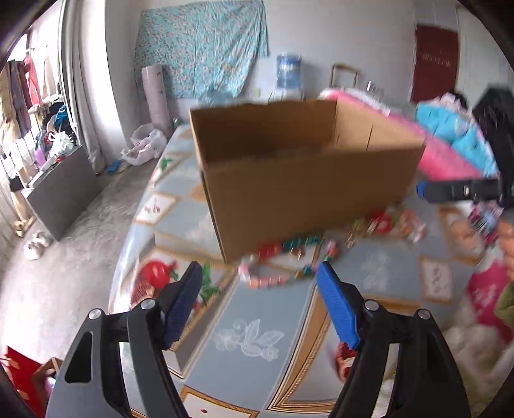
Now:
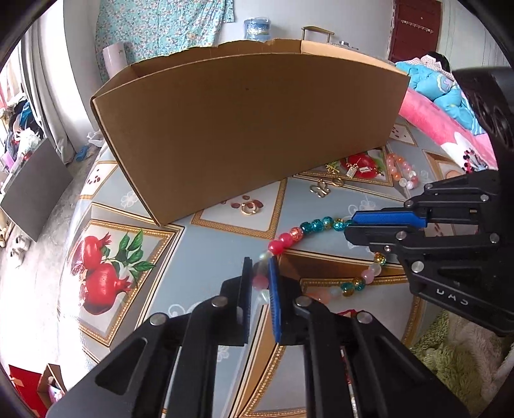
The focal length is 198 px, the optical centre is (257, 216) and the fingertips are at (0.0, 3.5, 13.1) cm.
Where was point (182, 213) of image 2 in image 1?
[245, 252]
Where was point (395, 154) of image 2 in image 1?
[409, 209]
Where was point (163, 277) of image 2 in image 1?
[229, 300]
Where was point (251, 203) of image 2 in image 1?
[298, 248]
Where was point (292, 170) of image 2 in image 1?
[327, 223]
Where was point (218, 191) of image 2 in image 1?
[274, 239]
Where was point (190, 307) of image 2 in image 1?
[251, 322]
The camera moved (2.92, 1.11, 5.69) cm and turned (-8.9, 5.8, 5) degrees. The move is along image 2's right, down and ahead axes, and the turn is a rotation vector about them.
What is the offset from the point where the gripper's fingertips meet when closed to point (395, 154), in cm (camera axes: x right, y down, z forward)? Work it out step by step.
Match in image 1: (409, 209)
Lens distortion: too large to triangulate
Estimated depth: about 20.4 cm
Right of the camera: about 18.3 cm
Down from the camera: about -8.2 cm
Offset = (right, down, depth) - fingertips = (18.3, -8.2, 20.4) - (0.0, 3.5, 13.1) = (18.3, -11.7, 7.3) cm
Between the fingers? no
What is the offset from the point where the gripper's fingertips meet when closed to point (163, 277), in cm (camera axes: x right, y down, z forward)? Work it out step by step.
Match in image 1: (229, 300)
Lens distortion: too large to triangulate
Estimated depth: about 12.6 cm
Right of the camera: about -6.7 cm
Down from the camera: about 4.4 cm
Offset = (right, down, depth) - fingertips = (-6.7, 4.4, 12.6) - (0.0, 3.5, 13.1) = (-6.7, 0.9, -0.5) cm
Between the fingers? no
